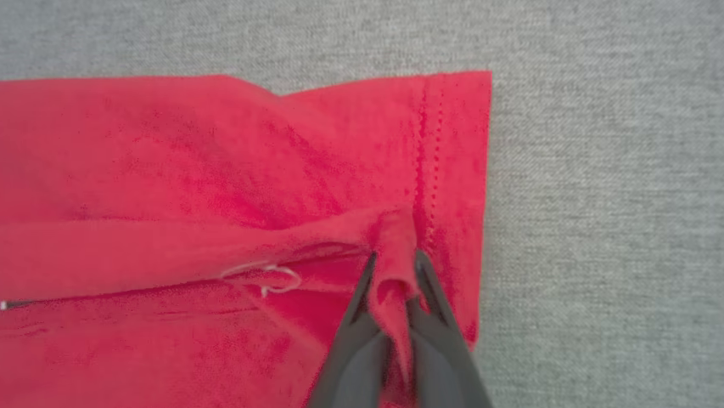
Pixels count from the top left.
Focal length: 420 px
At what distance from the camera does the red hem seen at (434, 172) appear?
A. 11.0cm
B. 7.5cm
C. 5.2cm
A

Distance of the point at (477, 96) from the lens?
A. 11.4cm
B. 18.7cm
A

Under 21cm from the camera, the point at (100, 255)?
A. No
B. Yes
B

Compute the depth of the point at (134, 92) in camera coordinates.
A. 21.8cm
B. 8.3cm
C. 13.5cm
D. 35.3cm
C

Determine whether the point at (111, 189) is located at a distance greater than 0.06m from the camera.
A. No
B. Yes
B

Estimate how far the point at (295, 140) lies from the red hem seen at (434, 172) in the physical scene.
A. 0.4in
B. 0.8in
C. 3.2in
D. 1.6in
D

